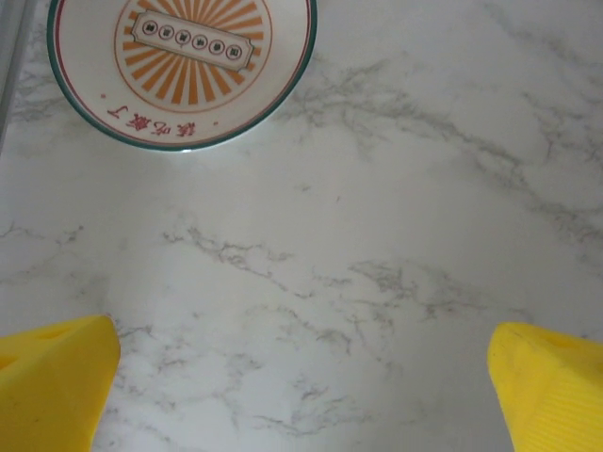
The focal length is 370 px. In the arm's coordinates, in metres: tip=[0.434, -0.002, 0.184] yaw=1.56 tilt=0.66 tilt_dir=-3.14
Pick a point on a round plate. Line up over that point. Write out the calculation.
Round plate: at (164, 74)
Going straight down, the gripper lands at: (306, 300)
Offset right in the picture ≈ -0.112 m
Offset up in the picture ≈ 0.170 m
Picture right, in the arm's axes = (cos(yaw), sin(yaw)) = (cos(1.56), sin(1.56)) = (0.011, 1.000)
Picture up, in the arm's axes = (-sin(yaw), cos(yaw)) = (-1.000, 0.011)
Move = offset right * picture right + offset up * picture up = -0.112 * (0.011, 1.000) + 0.170 * (-1.000, 0.011) = (-0.171, -0.110) m
Target = tip + move = (0.434, -0.002) + (-0.171, -0.110) = (0.263, -0.112) m
Length of the move = sqrt((-0.171)^2 + (-0.110)^2) = 0.203 m
Already lined up (within 0.02 m)? 0.203 >= 0.02, so no
